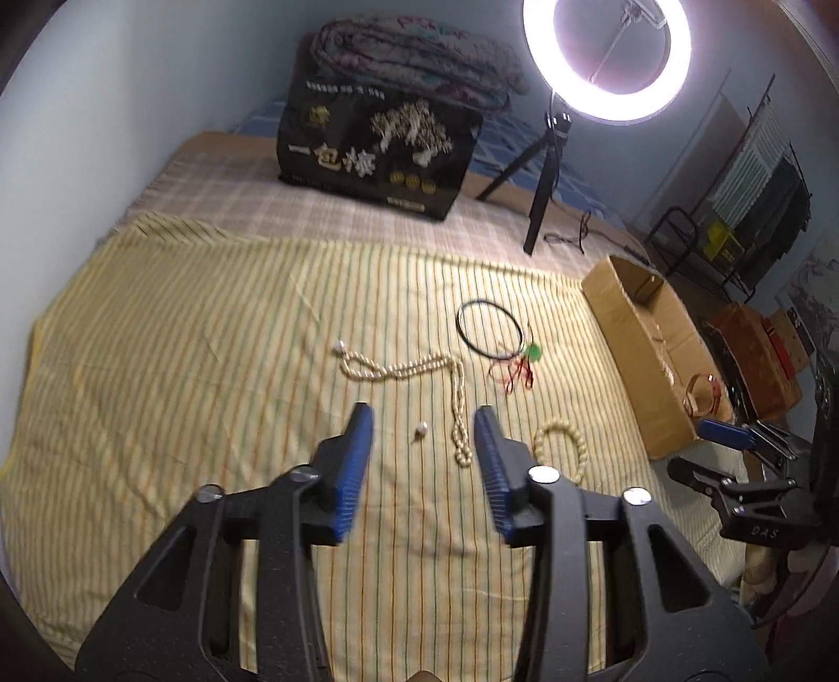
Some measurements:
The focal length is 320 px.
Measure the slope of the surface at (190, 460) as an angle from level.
approximately 0 deg
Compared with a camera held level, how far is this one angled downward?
approximately 51 deg
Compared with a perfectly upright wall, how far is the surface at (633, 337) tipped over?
approximately 11 deg
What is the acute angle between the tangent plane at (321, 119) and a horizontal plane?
approximately 69 deg
